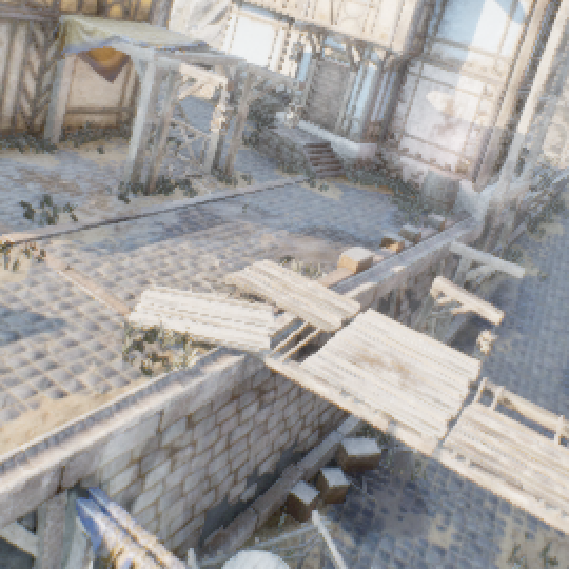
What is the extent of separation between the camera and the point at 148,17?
16.7 m

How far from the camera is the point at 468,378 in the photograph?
1065 centimetres

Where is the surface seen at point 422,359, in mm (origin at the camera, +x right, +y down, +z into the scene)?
(2106, 1027, 10710)

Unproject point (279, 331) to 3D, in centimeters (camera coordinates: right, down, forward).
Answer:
(-7, 61, 1057)

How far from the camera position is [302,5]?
19.8 m

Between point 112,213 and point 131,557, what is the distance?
289 inches

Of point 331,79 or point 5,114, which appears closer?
point 5,114

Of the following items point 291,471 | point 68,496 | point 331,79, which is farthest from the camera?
point 331,79

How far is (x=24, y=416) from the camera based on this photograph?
7887 mm

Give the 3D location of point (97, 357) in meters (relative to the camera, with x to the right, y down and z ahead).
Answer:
(-2.38, 0.83, 9.13)

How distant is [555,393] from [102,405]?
13.7 metres

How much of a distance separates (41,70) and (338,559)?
11774 mm

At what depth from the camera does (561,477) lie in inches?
355

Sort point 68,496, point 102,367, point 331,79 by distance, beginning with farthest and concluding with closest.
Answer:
point 331,79 > point 102,367 > point 68,496

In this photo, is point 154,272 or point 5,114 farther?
point 5,114

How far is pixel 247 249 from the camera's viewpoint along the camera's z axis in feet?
43.8

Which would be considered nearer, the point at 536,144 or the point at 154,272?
the point at 154,272

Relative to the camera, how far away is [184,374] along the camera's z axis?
30.3ft

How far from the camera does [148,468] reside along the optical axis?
9.19 m

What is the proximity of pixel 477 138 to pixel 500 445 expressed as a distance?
38.4ft

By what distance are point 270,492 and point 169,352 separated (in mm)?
3826

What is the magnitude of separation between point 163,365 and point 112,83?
9.88 metres

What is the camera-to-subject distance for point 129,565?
709 centimetres
